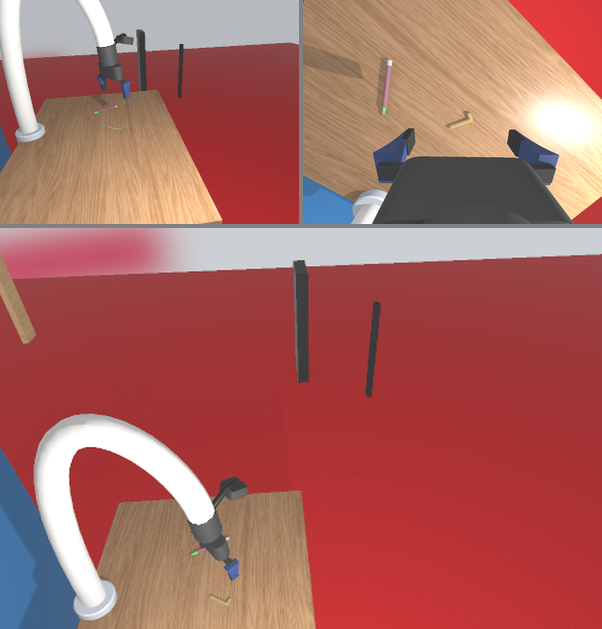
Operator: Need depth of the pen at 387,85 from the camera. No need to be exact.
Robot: The depth is 10 in.
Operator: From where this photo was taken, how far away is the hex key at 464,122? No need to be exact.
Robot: Maybe 11 in.
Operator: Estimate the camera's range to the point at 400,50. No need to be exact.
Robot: That's 10 in.
